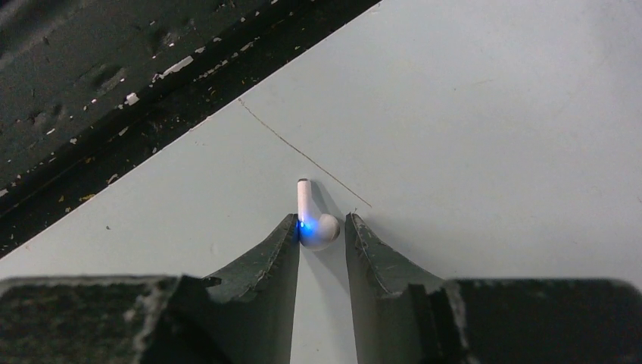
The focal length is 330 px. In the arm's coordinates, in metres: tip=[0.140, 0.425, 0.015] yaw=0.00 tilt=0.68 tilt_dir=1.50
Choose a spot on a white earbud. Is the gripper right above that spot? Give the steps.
White earbud: pixel (319, 229)
Going straight down, the gripper lands at: (322, 220)
Error right in the picture ≈ -0.001 m
Error up in the picture ≈ -0.002 m
Picture right, in the arm's axes = (cos(yaw), sin(yaw)) = (cos(0.00), sin(0.00)) = (1.000, 0.000)
Picture up, in the arm's axes = (-sin(yaw), cos(yaw)) = (0.000, 1.000)
Move = error right × picture right + error up × picture up = -0.001 × (1.000, 0.000) + (-0.002) × (0.000, 1.000) = (-0.001, -0.002) m
Target = tip + move = (0.140, 0.425) + (-0.001, -0.002) = (0.139, 0.423) m
Length of the move = √((-0.001)² + (-0.002)²) = 0.002 m
Lined up (within 0.02 m)? 0.002 < 0.02, so yes
